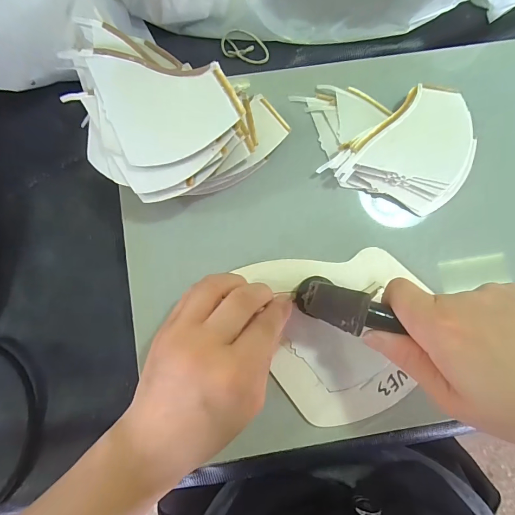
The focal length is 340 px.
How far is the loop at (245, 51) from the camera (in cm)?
29.3
